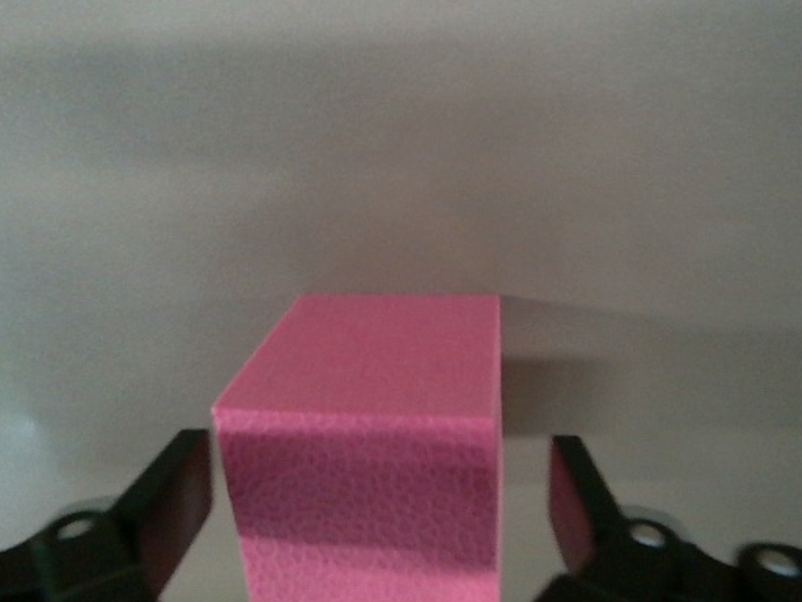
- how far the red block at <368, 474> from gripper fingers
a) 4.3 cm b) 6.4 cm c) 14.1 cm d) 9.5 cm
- a)
